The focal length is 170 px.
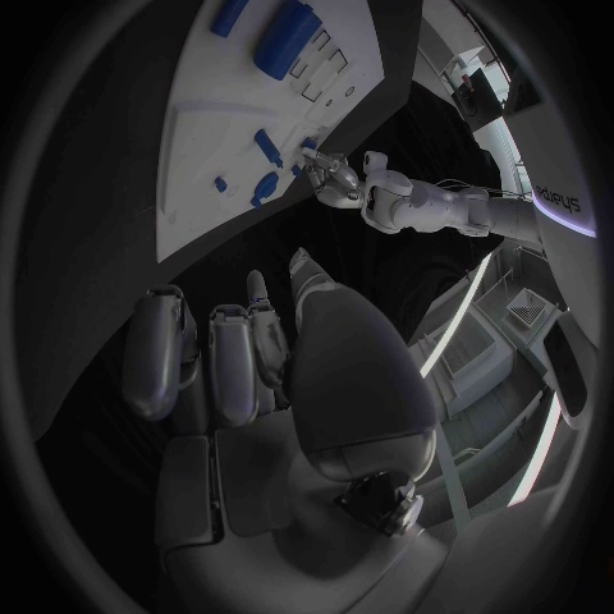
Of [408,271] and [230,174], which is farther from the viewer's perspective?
[408,271]

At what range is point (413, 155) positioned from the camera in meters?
0.88

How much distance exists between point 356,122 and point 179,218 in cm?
48.4

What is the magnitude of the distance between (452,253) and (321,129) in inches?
51.61

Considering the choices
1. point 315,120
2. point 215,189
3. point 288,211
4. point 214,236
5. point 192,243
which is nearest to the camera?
point 215,189

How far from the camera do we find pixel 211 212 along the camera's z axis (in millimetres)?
262

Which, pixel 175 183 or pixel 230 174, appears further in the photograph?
pixel 230 174

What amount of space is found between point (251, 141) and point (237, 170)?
4.3cm

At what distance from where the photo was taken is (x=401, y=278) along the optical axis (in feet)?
3.52

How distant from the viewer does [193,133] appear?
10.7 cm

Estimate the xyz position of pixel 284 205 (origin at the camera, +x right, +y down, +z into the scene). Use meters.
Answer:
(-0.070, -0.313, 0.619)

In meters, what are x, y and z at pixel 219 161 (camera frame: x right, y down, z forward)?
(-0.099, -0.138, 0.163)

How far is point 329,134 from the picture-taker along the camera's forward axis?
1.110 feet

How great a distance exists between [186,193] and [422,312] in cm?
147.3

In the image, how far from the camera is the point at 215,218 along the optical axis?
0.29m

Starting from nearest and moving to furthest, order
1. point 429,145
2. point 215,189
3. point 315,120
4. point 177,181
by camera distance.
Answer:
point 177,181 < point 215,189 < point 315,120 < point 429,145

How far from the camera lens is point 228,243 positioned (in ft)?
1.50

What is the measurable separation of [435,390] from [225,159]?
7.959 feet

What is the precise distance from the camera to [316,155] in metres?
0.28

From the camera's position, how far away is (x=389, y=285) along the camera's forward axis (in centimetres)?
108.6

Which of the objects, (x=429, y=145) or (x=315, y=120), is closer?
(x=315, y=120)

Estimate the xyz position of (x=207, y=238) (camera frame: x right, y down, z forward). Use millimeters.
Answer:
(-208, -120, 333)

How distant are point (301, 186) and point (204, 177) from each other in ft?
1.54
